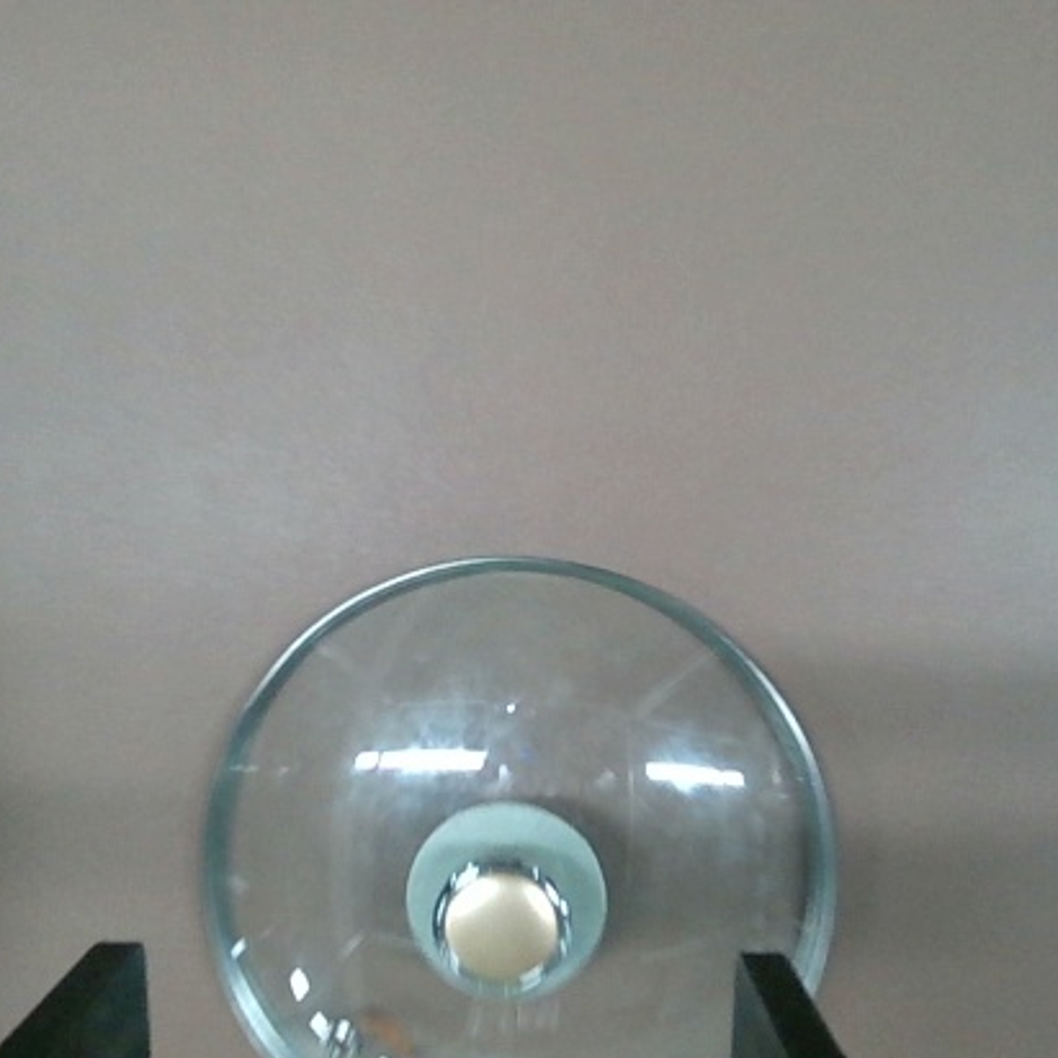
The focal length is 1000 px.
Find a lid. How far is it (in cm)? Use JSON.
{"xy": [446, 722], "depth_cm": 38.3}
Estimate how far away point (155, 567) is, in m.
0.387
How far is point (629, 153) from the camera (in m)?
0.368
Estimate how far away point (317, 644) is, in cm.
38.4
